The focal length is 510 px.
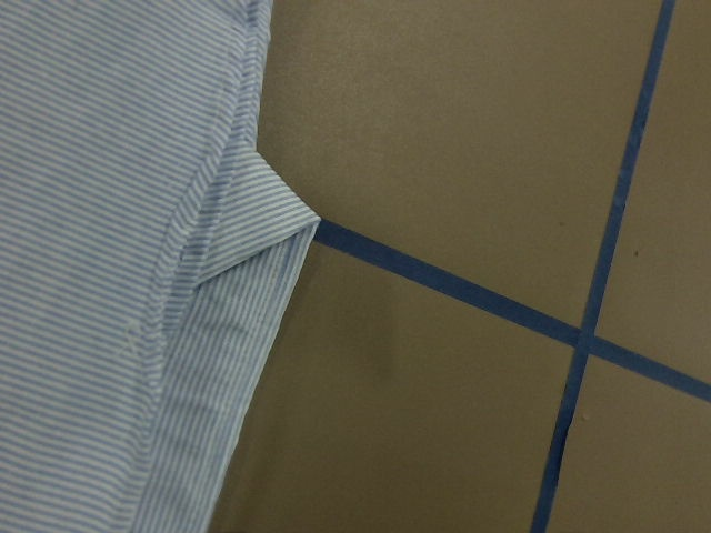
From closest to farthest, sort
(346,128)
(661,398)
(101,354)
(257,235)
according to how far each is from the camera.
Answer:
(101,354) < (257,235) < (346,128) < (661,398)

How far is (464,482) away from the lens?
0.23 meters

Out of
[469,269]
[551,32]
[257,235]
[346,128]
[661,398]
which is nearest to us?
[257,235]

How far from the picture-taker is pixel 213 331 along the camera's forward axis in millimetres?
185

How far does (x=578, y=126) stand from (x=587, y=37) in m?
0.05

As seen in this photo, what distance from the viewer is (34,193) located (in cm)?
15.9

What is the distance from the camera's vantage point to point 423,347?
22.5cm

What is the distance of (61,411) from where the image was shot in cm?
16.2

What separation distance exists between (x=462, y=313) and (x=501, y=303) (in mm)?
23

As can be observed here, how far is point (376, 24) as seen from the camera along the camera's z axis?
0.716 feet

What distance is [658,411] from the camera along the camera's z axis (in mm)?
284

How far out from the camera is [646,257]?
11.22 inches

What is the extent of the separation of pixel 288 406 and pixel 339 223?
0.246 feet

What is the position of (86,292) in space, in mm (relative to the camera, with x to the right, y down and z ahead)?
(-87, 9, 164)

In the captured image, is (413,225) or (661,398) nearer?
(413,225)

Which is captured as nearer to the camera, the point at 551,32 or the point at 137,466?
the point at 137,466

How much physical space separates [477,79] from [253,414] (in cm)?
18.0

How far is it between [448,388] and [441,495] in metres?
0.05

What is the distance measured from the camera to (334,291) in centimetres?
20.8

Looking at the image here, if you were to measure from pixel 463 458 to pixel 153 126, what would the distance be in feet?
0.61

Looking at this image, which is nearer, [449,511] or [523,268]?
[449,511]

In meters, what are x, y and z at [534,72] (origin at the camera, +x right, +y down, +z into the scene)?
(0.089, -0.097, 0.258)

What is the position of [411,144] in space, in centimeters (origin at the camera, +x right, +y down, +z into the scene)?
(2.4, -5.3, 22.5)
